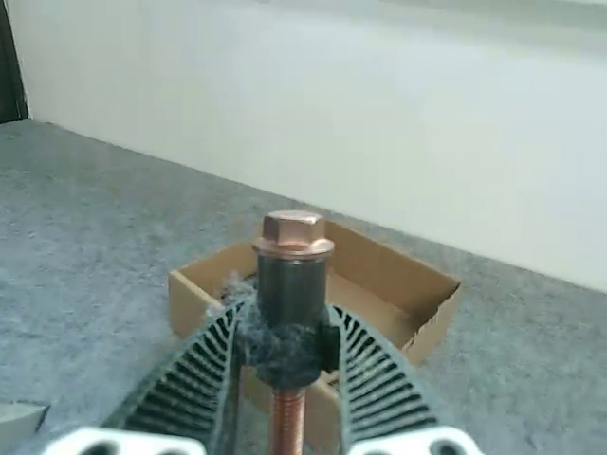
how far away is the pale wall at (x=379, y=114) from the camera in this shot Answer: Looking through the camera, the pale wall at (x=379, y=114) is about 44.0 centimeters away.
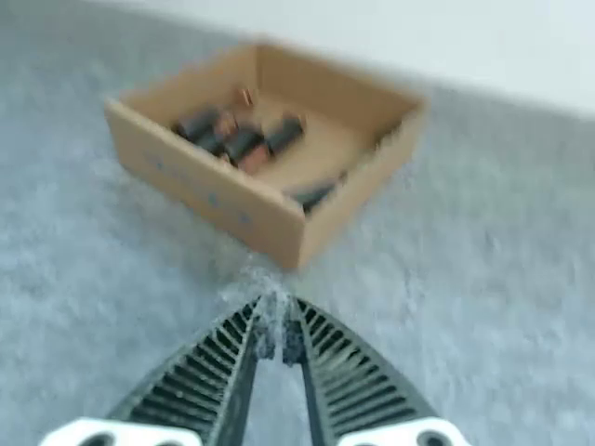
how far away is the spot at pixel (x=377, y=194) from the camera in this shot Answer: Looking through the camera, the spot at pixel (x=377, y=194) is about 28.9 centimeters away.
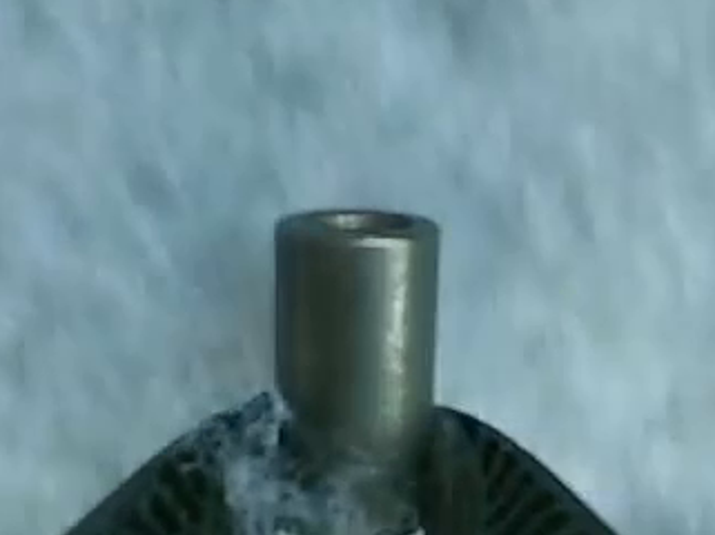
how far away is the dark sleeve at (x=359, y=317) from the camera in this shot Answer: Looking through the camera, the dark sleeve at (x=359, y=317) is about 10.5 centimeters away.
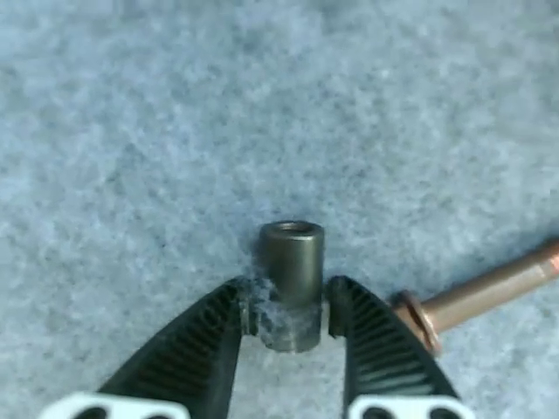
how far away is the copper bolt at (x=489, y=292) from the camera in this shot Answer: Looking through the camera, the copper bolt at (x=489, y=292) is about 11.0 centimeters away.
